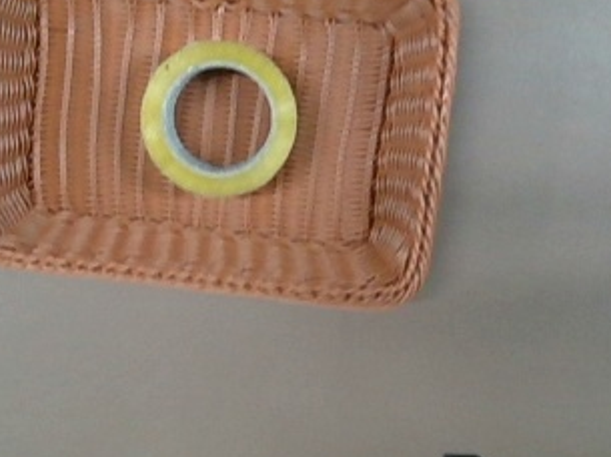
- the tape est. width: 111mm
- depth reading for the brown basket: 596mm
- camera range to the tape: 564mm
